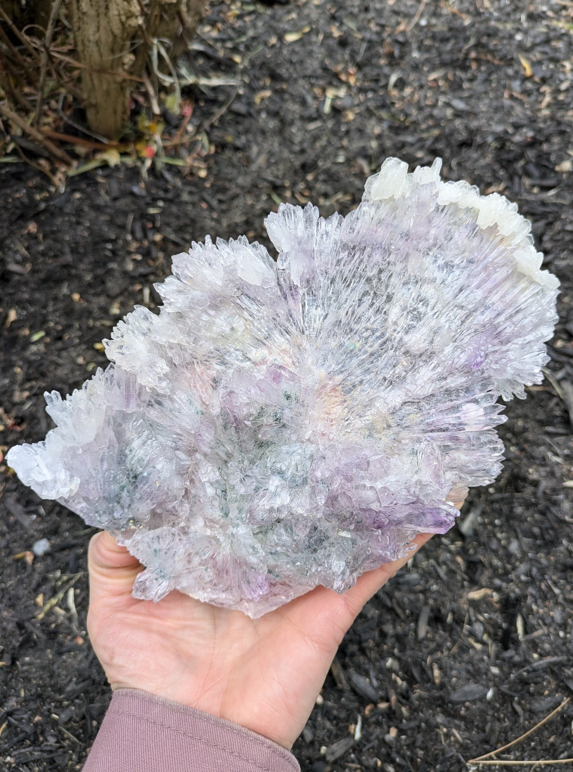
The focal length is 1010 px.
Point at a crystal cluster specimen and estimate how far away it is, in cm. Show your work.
Location: (305, 394)
Endpoints: (96, 525), (532, 247)
Size in pixels = sqrt((532 - 96)**2 + (525 - 247)**2) = 517 px
Physical size ~ 20.0 cm
Distance from the camera = focal length * physical size / size in pixels = 1010 * 20.0 / 517 = 39.1 cm
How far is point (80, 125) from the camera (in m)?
0.545
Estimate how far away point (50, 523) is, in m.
0.500
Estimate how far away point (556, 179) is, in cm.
55.4
